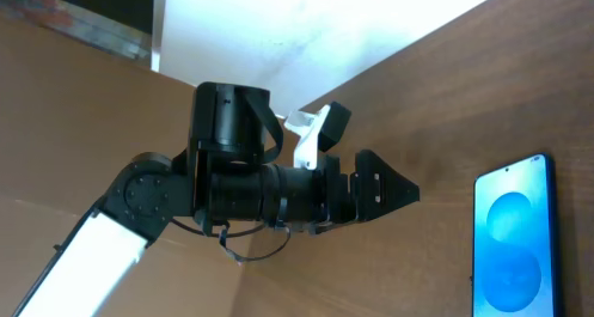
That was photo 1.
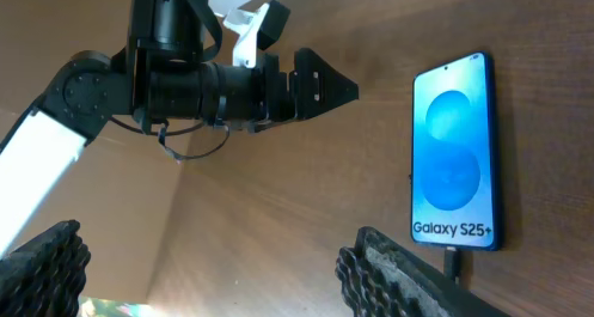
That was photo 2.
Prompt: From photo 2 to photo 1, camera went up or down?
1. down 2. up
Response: 2

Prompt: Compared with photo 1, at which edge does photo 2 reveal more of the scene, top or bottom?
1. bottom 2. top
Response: 1

